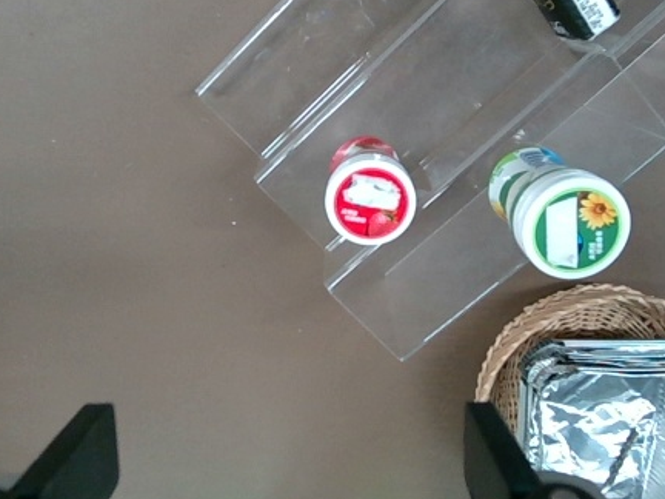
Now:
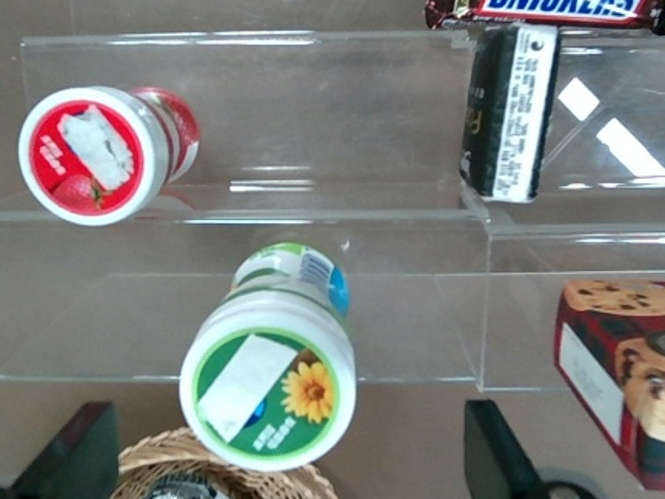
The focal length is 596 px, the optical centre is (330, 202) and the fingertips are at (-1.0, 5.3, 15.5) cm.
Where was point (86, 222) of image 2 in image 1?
[396, 235]
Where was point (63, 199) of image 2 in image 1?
[376, 233]
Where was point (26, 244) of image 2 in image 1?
[368, 275]
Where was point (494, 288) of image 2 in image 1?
[635, 79]
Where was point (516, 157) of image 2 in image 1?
[590, 1]
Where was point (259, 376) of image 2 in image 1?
[567, 223]
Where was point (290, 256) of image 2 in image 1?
[513, 162]
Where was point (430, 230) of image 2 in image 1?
[575, 84]
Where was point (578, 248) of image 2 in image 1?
out of view
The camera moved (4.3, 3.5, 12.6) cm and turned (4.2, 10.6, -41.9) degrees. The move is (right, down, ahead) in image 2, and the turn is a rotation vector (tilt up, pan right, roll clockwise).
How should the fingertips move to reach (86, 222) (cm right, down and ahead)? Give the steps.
Match in image 1: (396, 235)
Lens distortion: small
With the camera's turn undone = (396, 235) rotated by (-4.2, -10.6, 41.9) degrees = (240, 273)
Shift in x = 240 − 86 = 154 px
Pixels from centre = 240 − 330 = -90 px
Depth = (focal length × move right − pixels from centre × move ahead) ÷ shift = (596 × 4.3 − (-90) × 12.6) ÷ 154 = (2562.8 − (-1134)) ÷ 154 = 3696.8 ÷ 154 = 24.0 cm
Right of the camera = (x − centre x) × depth ÷ focal length = (86 − 330) × 24.0 ÷ 596 = -9.8 cm
Down from the camera = (y − centre y) × depth ÷ focal length = (222 − 202) × 24.0 ÷ 596 = 0.8 cm
From the fingertips = (right, down, depth) − fingertips = (-9.8, 0.8, 24.0) − (-1.0, 5.3, 15.5) = (-8.8, -4.5, 8.5) cm
Between the fingers? no
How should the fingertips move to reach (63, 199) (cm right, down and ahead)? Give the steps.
Match in image 1: (376, 233)
Lens distortion: small
With the camera's turn undone = (376, 233) rotated by (-4.2, -10.6, 41.9) degrees = (226, 258)
Shift in x = 226 − 63 = 163 px
Pixels from centre = 226 − 330 = -104 px
Depth = (focal length × move right − pixels from centre × move ahead) ÷ shift = (596 × 4.3 − (-104) × 12.6) ÷ 163 = (2562.8 − (-1310.4)) ÷ 163 = 3873.2 ÷ 163 = 23.8 cm
Right of the camera = (x − centre x) × depth ÷ focal length = (63 − 330) × 23.8 ÷ 596 = -10.7 cm
Down from the camera = (y − centre y) × depth ÷ focal length = (199 − 202) × 23.8 ÷ 596 = -0.1 cm
From the fingertips = (right, down, depth) − fingertips = (-10.7, -0.1, 23.8) − (-1.0, 5.3, 15.5) = (-9.7, -5.4, 8.3) cm
Between the fingers? no
